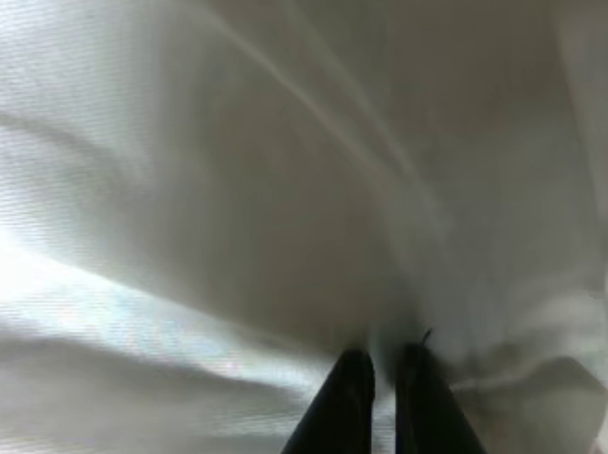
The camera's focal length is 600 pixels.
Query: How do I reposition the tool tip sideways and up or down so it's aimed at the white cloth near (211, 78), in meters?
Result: That's 0.024 m left and 0.049 m up.
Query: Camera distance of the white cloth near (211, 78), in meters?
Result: Close to 0.084 m.
